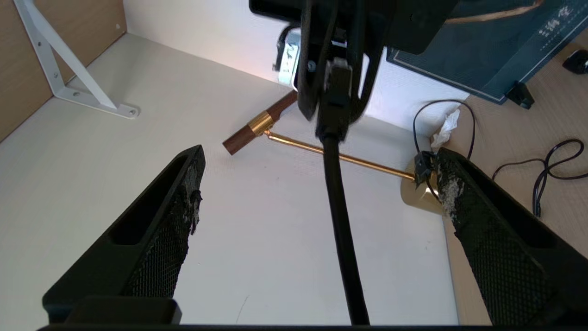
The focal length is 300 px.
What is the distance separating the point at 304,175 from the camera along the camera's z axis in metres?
0.67

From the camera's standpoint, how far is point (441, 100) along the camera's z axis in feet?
2.47

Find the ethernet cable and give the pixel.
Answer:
(343, 221)

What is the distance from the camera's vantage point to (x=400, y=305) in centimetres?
53.9

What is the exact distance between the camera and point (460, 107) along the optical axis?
0.75 meters

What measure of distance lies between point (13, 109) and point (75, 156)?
0.422 feet

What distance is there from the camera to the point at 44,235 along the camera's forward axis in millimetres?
468

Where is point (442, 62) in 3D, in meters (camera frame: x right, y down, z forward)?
(0.280, -0.194, 0.570)

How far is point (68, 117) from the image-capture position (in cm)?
60.3

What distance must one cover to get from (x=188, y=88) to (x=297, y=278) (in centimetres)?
50.4

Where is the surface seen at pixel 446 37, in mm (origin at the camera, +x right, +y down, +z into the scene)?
(270, -226, 535)

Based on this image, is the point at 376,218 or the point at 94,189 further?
the point at 376,218

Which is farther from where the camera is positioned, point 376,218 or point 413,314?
point 376,218

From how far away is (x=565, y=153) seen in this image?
451 mm

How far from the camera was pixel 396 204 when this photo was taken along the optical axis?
2.233 ft

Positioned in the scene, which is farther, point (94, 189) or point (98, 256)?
point (94, 189)

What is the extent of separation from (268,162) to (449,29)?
424 mm

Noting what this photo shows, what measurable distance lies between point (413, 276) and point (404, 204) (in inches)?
6.50
